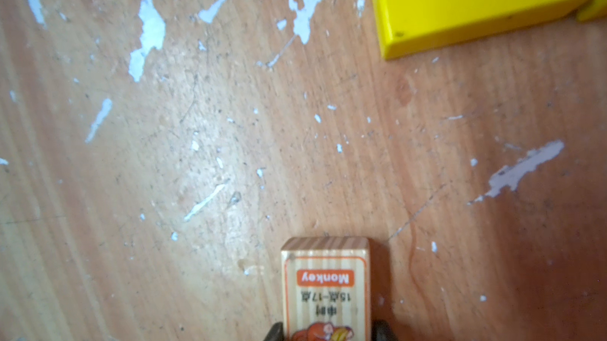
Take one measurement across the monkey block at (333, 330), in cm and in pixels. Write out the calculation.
Real size: about 2.8 cm
Edge pixels: (285, 332), (370, 329)
Size in pixels = sqrt((370 - 285)^2 + (332 - 329)^2) = 85 px
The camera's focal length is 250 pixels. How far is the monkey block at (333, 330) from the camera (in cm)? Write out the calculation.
Depth = focal length * real size / size in pixels = 250 * 2.8 / 85 = 8.2 cm
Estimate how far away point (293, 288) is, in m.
0.082
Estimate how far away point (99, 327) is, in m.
0.112
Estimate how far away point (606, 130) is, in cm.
8.5
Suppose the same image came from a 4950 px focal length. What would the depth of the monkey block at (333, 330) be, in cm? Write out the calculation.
Depth = focal length * real size / size in pixels = 4950 * 2.8 / 85 = 163.1 cm
